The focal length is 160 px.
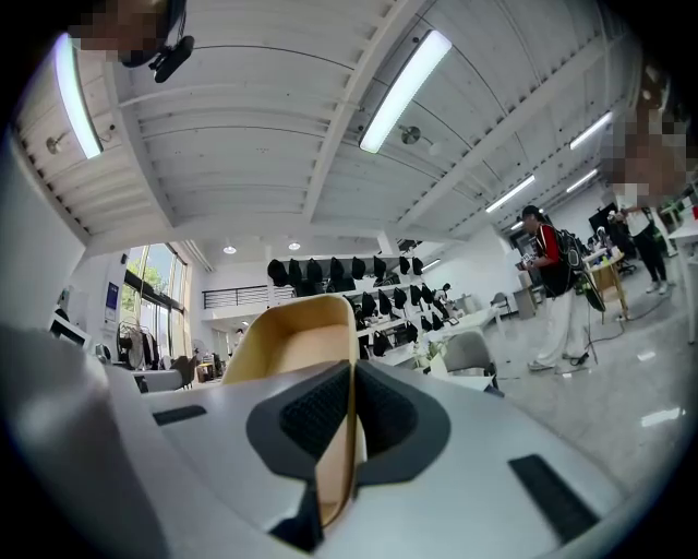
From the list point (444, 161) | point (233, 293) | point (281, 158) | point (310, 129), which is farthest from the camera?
point (233, 293)

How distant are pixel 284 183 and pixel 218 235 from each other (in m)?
1.145

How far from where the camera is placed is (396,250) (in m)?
2.875

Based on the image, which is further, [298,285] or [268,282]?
[298,285]

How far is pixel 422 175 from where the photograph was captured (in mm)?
2122

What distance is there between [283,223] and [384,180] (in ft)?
5.228

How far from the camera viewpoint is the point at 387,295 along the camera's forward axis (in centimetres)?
193.1

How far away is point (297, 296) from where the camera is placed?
1577mm

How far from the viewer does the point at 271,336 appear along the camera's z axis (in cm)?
16.3

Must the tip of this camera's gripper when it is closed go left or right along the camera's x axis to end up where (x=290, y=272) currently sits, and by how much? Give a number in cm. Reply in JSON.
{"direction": "left", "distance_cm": 55.0}

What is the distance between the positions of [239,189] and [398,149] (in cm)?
198.9

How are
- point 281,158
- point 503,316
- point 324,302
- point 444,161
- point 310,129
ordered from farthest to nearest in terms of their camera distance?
point 503,316 > point 444,161 > point 281,158 > point 310,129 > point 324,302

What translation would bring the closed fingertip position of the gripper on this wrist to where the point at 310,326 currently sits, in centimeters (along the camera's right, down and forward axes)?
(-3.9, -0.4, 6.4)

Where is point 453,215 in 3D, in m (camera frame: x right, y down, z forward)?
(2.351, -1.532, 3.360)

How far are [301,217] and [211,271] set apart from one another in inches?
266.15

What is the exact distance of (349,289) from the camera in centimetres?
186.5

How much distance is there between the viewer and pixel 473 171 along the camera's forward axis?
6.829ft

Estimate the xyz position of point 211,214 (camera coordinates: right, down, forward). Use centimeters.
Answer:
(-194.3, -91.4, 175.9)

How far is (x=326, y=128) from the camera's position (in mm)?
1265

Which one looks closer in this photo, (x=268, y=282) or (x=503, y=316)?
(x=268, y=282)

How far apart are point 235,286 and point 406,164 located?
756.3 centimetres

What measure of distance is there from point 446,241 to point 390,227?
2023 millimetres

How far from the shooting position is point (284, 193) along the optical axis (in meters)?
1.927

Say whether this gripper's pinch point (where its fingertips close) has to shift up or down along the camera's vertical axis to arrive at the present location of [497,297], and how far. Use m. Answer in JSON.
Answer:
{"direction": "down", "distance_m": 0.413}

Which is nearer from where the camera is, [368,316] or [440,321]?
[368,316]

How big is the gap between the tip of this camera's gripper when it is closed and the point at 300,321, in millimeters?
79

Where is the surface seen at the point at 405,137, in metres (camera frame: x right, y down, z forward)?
(0.475, -1.303, 1.172)
